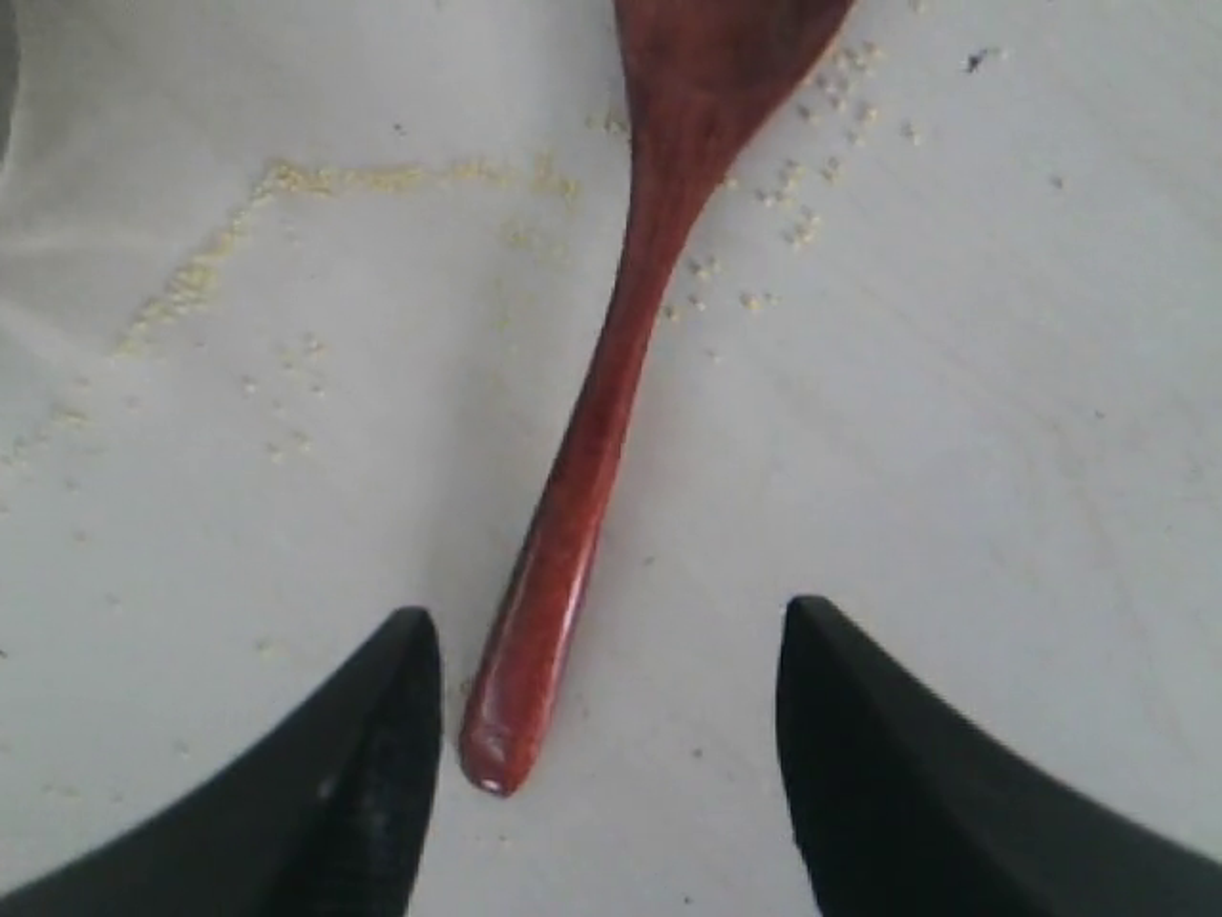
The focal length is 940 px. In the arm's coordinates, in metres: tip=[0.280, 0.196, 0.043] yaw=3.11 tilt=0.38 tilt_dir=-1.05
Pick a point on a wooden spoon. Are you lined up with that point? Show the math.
Wooden spoon: pixel (711, 65)
Spot straight below the gripper: (656, 587)
Offset right in the image ≈ 0.008 m
Offset up in the image ≈ 0.090 m
Image right, in the arm's axes = (cos(yaw), sin(yaw)) = (cos(3.11), sin(3.11)) = (-1.000, 0.032)
Image up, in the arm's axes = (-sin(yaw), cos(yaw)) = (-0.032, -1.000)
Move = offset right × image right + offset up × image up = 0.008 × (-1.000, 0.032) + 0.090 × (-0.032, -1.000) = (-0.011, -0.090) m
Goal = tip + move = (0.280, 0.196) + (-0.011, -0.090) = (0.269, 0.106) m
Length of the move = √((-0.011)² + (-0.090)²) = 0.091 m
Lined up (within 0.02 m)? 0.091 ≥ 0.02, so no
